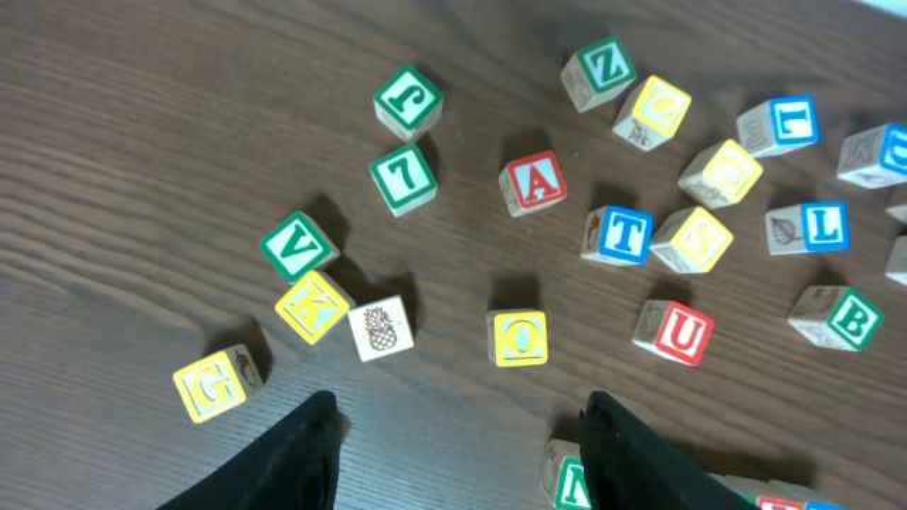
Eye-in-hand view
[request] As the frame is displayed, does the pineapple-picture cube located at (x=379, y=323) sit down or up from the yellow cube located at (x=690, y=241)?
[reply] Down.
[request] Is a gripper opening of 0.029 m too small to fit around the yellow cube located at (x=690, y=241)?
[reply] Yes.
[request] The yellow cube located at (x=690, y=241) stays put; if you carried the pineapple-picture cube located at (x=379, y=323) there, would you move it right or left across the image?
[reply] Right.
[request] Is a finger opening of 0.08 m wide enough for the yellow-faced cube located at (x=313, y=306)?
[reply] Yes.
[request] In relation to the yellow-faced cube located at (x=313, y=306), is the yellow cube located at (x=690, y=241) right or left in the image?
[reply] Right.
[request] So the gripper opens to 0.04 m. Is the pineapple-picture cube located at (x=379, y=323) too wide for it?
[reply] No.
